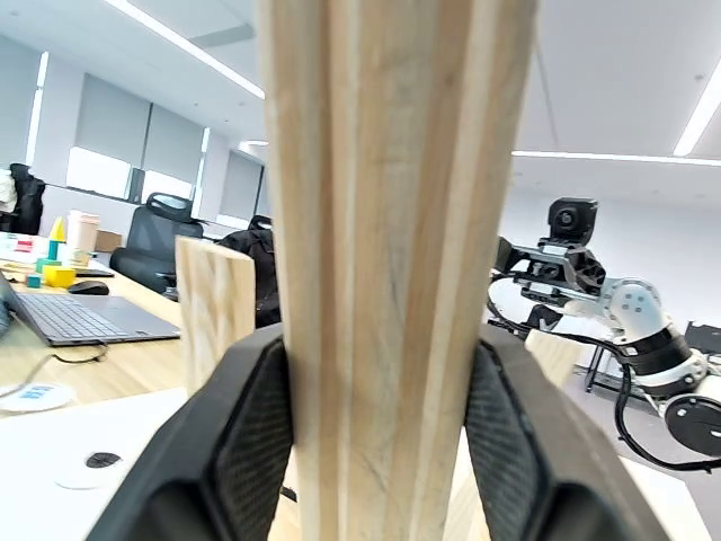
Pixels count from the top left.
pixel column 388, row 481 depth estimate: 8.6 centimetres
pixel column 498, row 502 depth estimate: 6.5 centimetres
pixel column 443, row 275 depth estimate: 6.6 centimetres
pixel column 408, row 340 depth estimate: 7.1 centimetres
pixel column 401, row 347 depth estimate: 7.1 centimetres
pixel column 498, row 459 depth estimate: 6.5 centimetres
